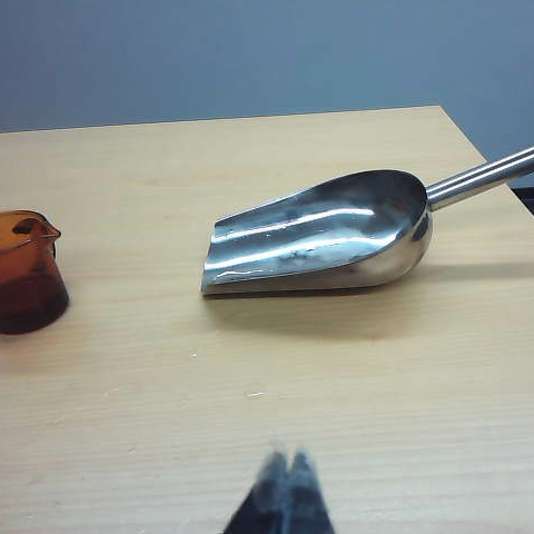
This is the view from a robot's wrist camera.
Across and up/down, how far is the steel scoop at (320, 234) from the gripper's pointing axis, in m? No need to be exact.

left: 0.01 m, down: 0.10 m

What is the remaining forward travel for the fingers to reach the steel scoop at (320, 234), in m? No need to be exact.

0.27 m

